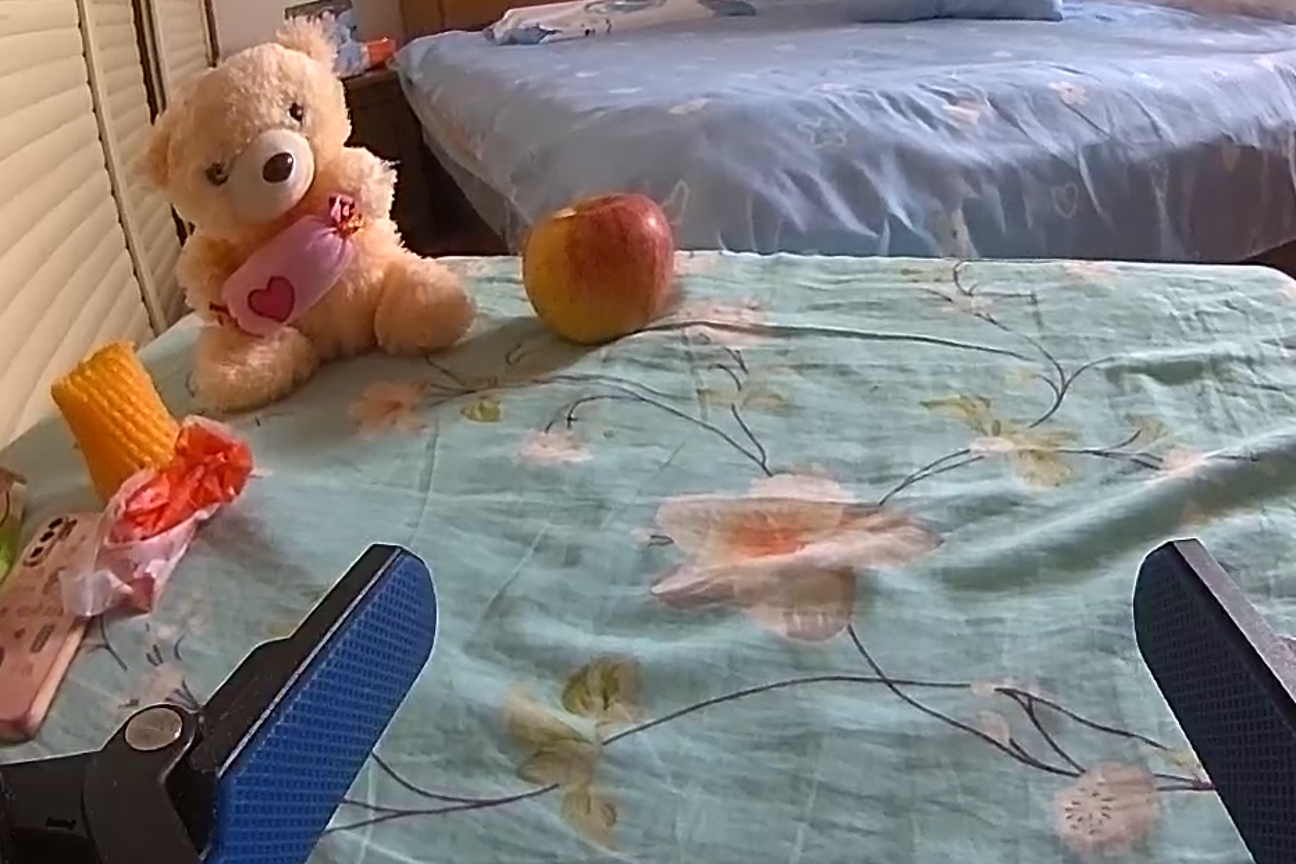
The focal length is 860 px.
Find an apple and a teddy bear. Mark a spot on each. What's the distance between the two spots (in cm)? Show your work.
Apple: at (597, 259), depth: about 47.1 cm
Teddy bear: at (296, 265), depth: about 43.1 cm
Offset across the image: about 17.0 cm
Depth offset = 47.1 - 43.1 = 4.0 cm
Distance = sqrt(offset across the image^2 + depth offset^2) = sqrt(17.0^2 + 4.0^2) = 17.5 cm
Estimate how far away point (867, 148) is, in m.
0.718
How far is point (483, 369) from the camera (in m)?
0.476
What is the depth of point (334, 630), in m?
0.085
